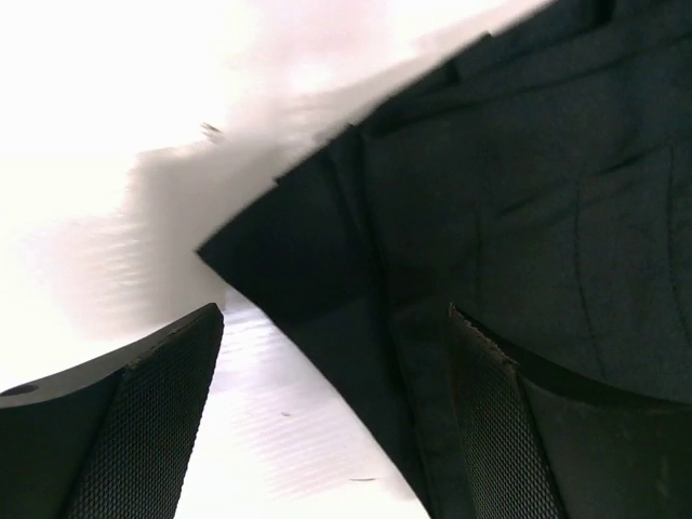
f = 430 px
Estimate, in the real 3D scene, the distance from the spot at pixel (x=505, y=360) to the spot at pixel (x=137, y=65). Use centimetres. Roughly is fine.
It comes to 13 cm.
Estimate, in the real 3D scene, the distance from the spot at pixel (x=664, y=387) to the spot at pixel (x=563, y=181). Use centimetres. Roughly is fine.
It comes to 12 cm.
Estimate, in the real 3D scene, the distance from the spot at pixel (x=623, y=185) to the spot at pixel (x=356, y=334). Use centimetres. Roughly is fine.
It comes to 12 cm.
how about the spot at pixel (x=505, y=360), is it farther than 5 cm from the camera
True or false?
true
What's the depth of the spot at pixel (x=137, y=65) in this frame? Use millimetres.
I'd say 122 mm.
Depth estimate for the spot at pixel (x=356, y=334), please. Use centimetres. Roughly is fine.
Roughly 17 cm.
